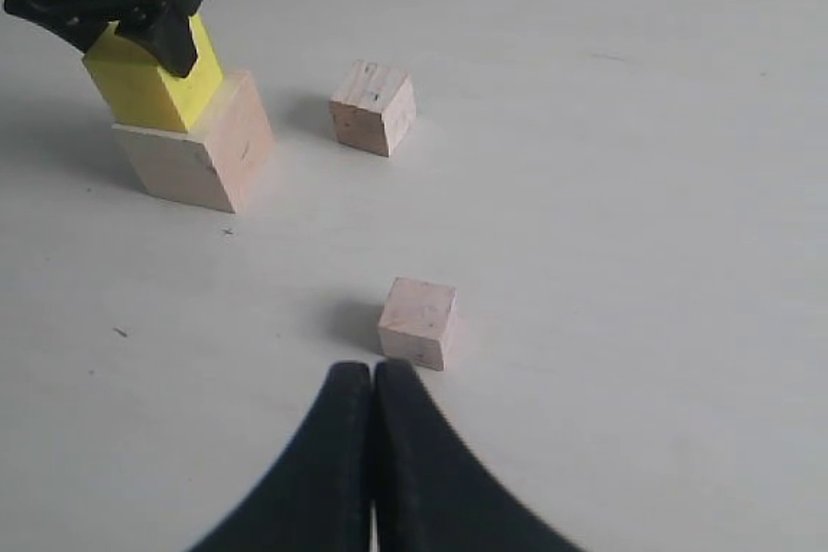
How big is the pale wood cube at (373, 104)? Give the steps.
Physical size ≈ 6.6 cm
Endpoints: (361, 148), (385, 67)
Size in the image = √((385 − 361)² + (148 − 67)²) = 84 px
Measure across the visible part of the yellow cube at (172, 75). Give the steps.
Physical size ≈ 8.6 cm
Endpoints: (96, 85), (220, 70)
Size in the image = √((220 − 96)² + (85 − 70)²) = 125 px
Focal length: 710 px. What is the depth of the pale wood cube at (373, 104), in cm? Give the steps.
Depth = focal length × physical size ÷ size in the image = 710 × 6.6 ÷ 84 = 55.8 cm
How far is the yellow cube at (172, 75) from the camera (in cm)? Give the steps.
Depth = focal length × physical size ÷ size in the image = 710 × 8.6 ÷ 125 = 48.8 cm
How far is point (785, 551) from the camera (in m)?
0.362
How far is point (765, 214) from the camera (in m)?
0.486
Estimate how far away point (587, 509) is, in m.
0.388
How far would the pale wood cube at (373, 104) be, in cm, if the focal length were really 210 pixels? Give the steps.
Depth = focal length × physical size ÷ size in the image = 210 × 6.6 ÷ 84 = 16.5 cm
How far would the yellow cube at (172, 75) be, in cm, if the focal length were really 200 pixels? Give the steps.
Depth = focal length × physical size ÷ size in the image = 200 × 8.6 ÷ 125 = 13.8 cm
